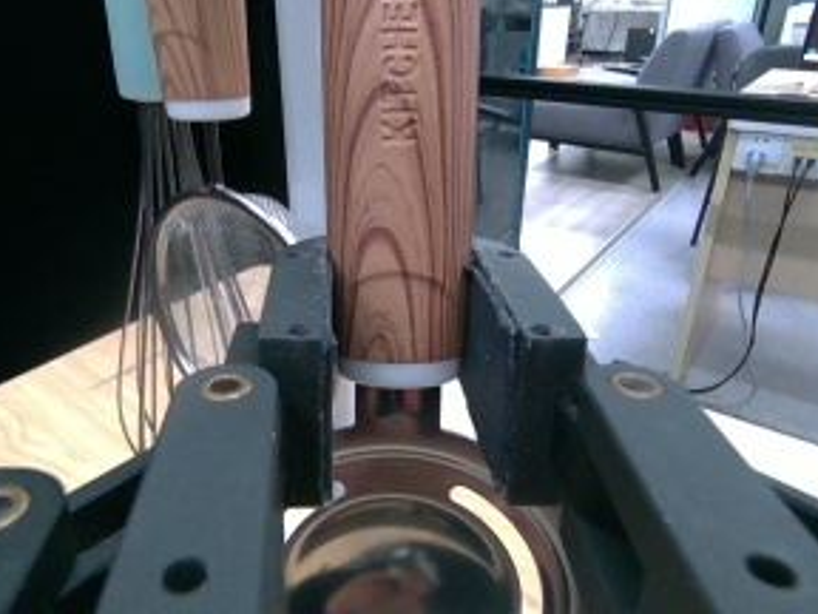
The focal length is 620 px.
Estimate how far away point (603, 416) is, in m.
0.067
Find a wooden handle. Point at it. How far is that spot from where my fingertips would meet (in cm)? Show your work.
Where the fingertips would meet: at (408, 308), depth: about 11.2 cm
Wooden handle: at (404, 146), depth: about 9.1 cm
Forward = object depth - fingertip depth = 9.1 - 11.2 = -2.1 cm
Right of the fingertips: about -0.2 cm
Down from the fingertips: about -2.5 cm
Total distance = sqrt(forward^2 + right^2 + down^2) = sqrt((-2.1)^2 + (-0.2)^2 + (-2.5)^2) = 3.3 cm
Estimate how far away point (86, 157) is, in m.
1.202
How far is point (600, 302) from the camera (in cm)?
201.3
